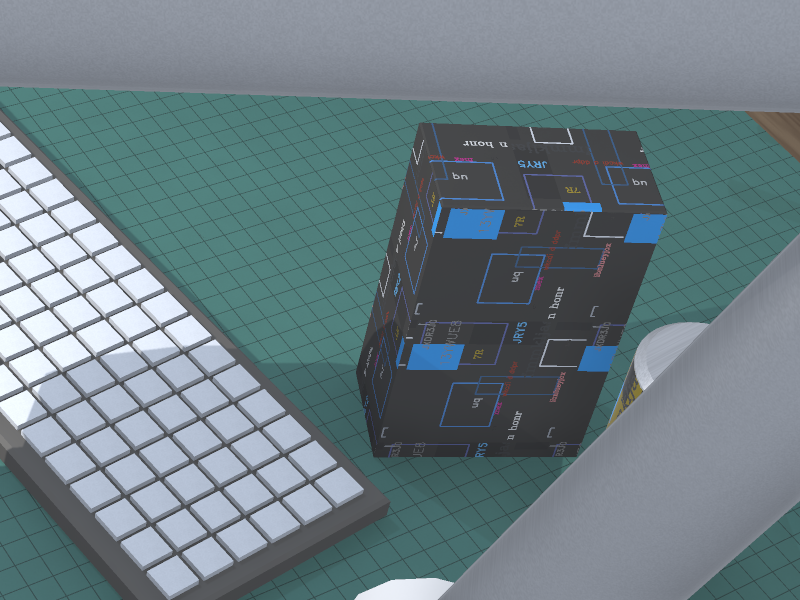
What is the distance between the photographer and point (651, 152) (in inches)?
46.94

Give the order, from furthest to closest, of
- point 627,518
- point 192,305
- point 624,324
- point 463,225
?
1. point 192,305
2. point 624,324
3. point 463,225
4. point 627,518

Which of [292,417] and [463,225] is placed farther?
[292,417]

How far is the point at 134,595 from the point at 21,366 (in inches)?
5.36

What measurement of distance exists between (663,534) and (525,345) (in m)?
0.330

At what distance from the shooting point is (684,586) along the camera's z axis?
0.634 metres

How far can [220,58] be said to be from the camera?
0.538 metres

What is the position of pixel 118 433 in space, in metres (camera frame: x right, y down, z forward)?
(-0.129, 0.061, 0.944)

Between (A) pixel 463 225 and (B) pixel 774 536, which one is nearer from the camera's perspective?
(A) pixel 463 225

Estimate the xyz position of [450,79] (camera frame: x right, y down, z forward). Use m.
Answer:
(0.013, -0.056, 0.529)

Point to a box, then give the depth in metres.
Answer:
[505,289], 0.914 metres

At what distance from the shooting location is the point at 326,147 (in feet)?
3.739

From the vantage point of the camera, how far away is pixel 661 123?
1214mm

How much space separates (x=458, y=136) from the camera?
0.907 m

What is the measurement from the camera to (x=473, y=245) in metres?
0.891

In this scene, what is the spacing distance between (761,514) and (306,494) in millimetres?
361

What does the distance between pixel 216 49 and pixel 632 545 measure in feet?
0.663

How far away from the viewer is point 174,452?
938mm
